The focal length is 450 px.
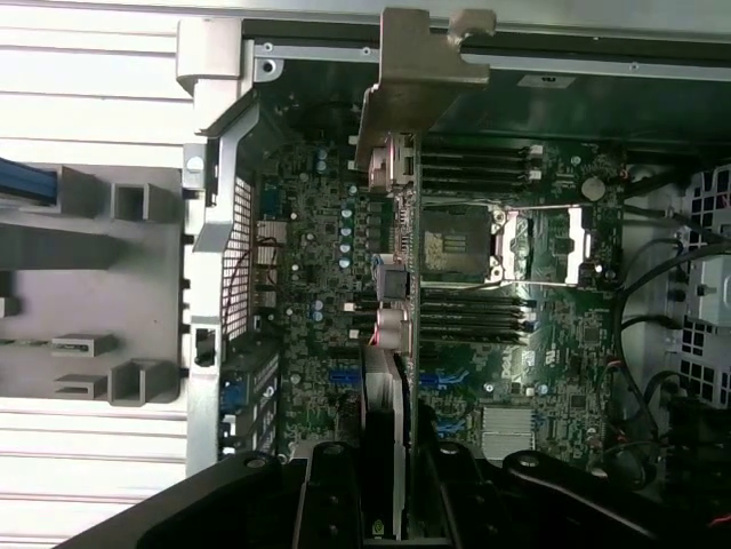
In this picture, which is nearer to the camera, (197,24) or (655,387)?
(197,24)

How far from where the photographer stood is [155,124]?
39.4 centimetres

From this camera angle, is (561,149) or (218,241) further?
(561,149)

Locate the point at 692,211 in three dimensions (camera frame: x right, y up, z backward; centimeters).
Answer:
(28.3, 5.9, -38.3)

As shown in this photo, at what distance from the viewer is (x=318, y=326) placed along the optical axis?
38.1 cm

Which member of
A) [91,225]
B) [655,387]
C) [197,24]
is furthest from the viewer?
[91,225]

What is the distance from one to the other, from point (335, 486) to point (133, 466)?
0.394 m

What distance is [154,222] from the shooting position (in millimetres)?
377

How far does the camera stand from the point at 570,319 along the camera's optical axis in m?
0.381

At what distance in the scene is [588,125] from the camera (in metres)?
0.338

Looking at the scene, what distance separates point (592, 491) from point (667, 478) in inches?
13.45

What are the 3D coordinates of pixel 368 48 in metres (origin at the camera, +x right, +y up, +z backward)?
(0.002, 0.117, -0.227)

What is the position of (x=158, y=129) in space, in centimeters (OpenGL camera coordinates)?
(-18.2, 13.2, -39.4)

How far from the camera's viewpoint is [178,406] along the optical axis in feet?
1.319

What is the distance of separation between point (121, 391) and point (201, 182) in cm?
21.7

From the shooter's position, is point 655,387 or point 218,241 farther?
point 655,387

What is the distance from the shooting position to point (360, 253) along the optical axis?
14.89 inches

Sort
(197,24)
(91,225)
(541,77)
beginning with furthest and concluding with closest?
1. (91,225)
2. (541,77)
3. (197,24)

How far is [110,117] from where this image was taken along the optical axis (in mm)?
394

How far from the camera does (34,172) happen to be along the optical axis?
0.331 meters

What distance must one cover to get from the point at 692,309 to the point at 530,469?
11.21 inches

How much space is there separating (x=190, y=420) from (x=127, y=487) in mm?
240

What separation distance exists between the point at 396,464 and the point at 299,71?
20.7 cm
